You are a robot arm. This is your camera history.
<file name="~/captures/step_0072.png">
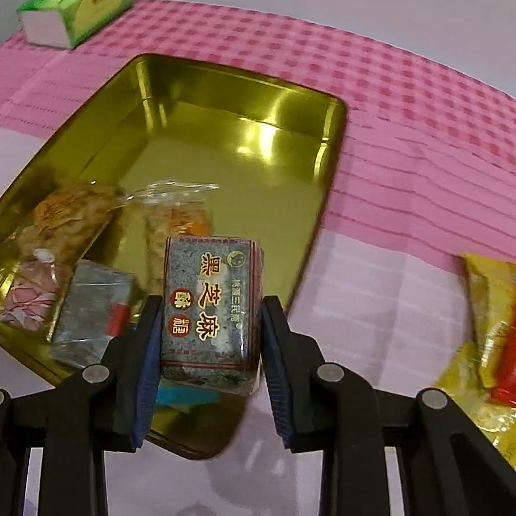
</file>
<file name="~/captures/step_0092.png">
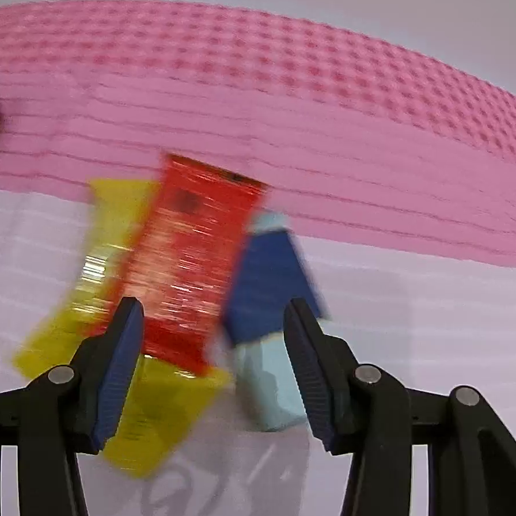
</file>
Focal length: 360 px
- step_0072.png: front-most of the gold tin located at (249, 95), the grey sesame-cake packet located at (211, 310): The grey sesame-cake packet.
